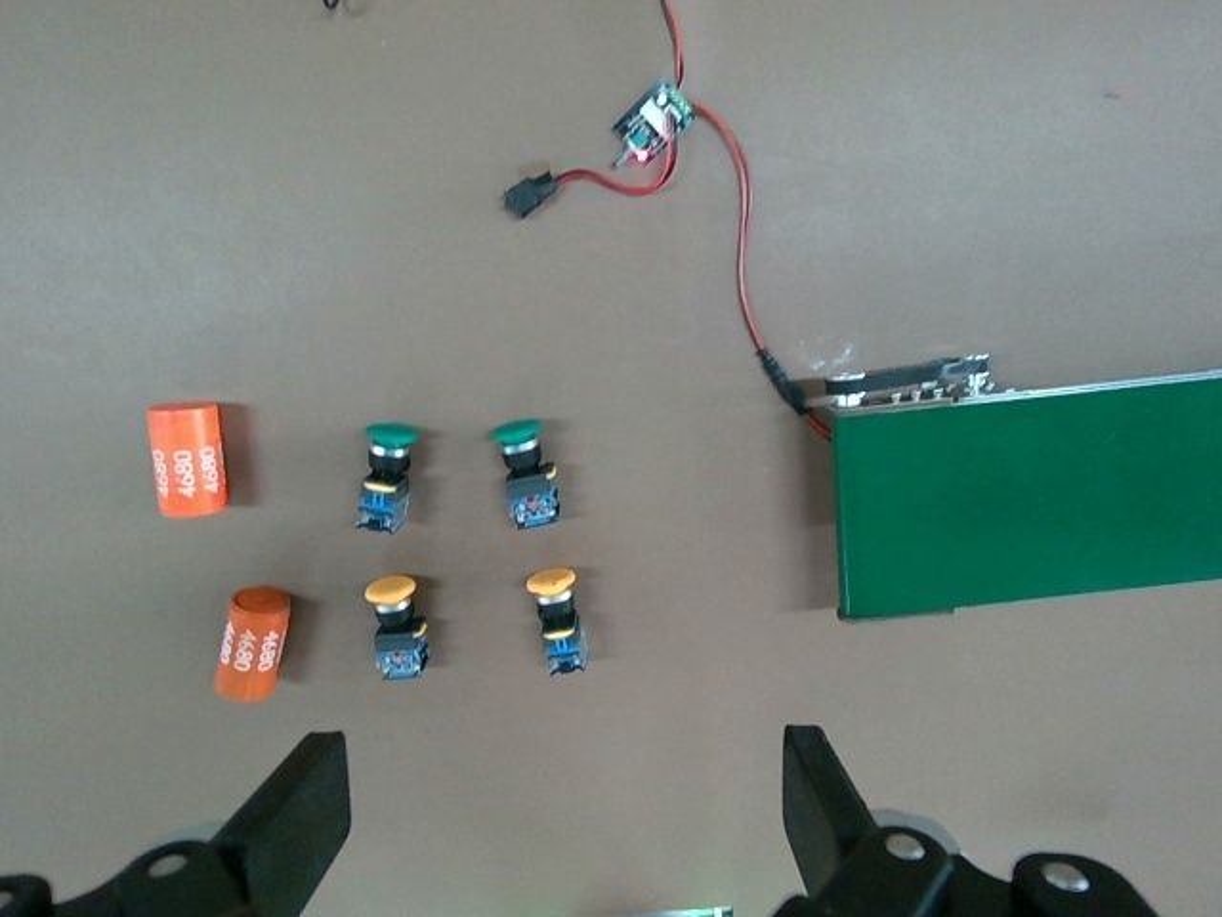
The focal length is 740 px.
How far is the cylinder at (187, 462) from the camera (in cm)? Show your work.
Physical size ≈ 8.4 cm
Opposite edges: (182, 404), (193, 516)
Size in the image = √((193 - 182)² + (516 - 404)²) = 113 px
Depth = focal length × physical size / size in the image = 740 × 8.4 / 113 = 55.0 cm
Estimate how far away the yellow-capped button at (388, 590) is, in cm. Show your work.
Physical size ≈ 3.8 cm
Opposite edges: (367, 590), (415, 590)
Size in the image = 415 - 367 = 48 px
Depth = focal length × physical size / size in the image = 740 × 3.8 / 48 = 58.6 cm
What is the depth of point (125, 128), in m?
0.53
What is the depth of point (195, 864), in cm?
10.3
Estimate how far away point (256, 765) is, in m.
0.65
